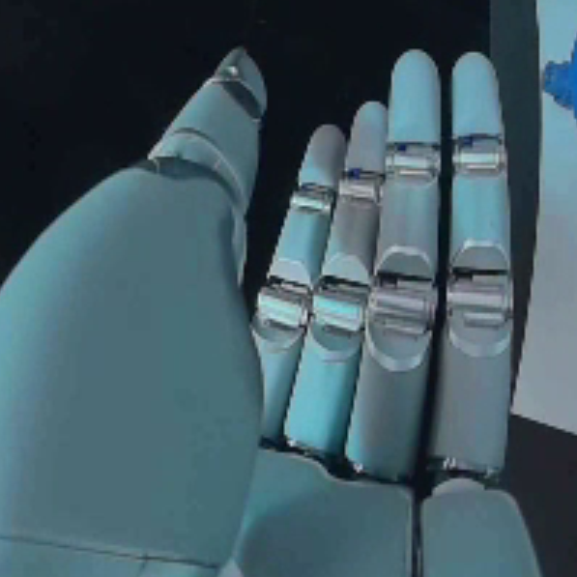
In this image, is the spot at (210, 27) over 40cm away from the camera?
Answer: Yes
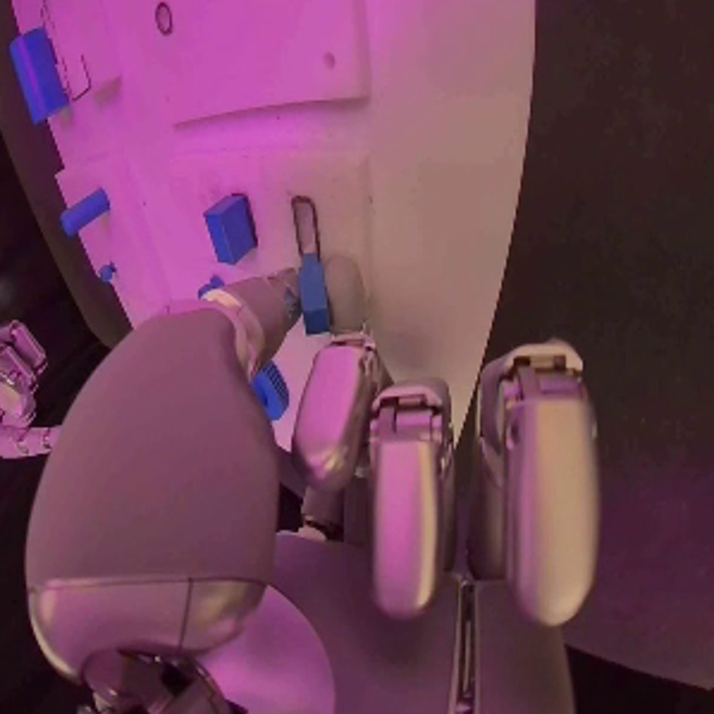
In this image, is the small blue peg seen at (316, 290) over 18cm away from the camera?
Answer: No
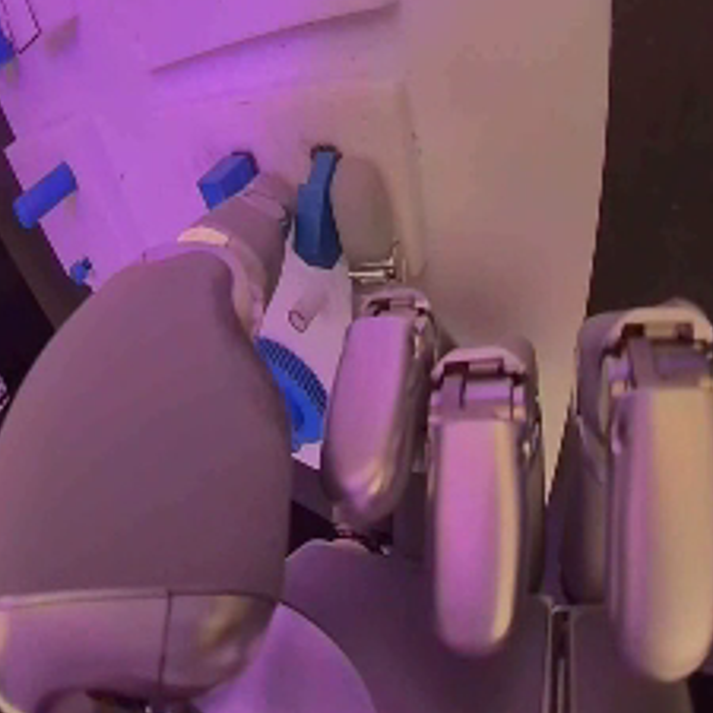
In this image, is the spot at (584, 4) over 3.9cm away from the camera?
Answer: Yes
